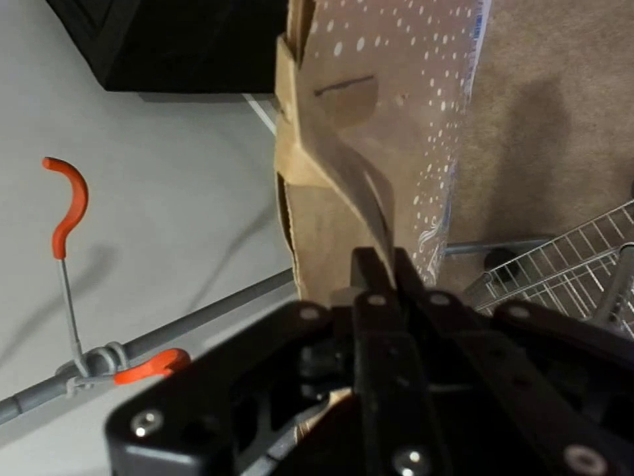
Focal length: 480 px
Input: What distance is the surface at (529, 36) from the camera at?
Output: Depth: 124.0 cm.
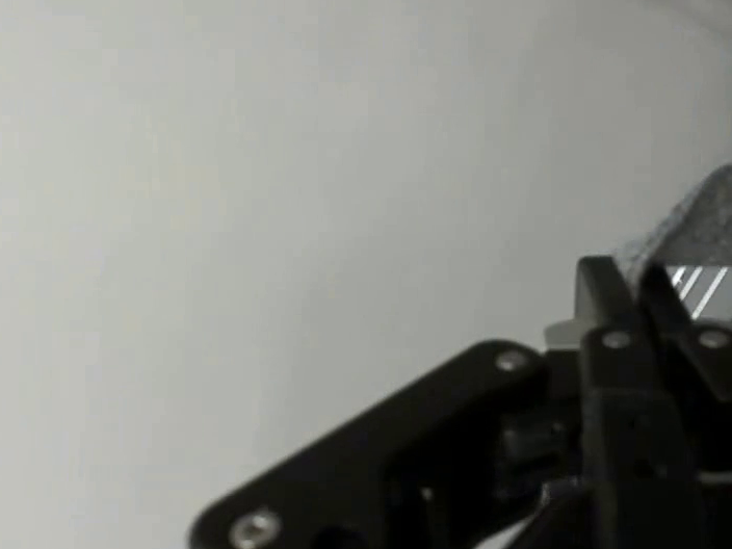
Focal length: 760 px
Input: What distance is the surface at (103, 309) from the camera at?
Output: Depth: 71.7 cm.
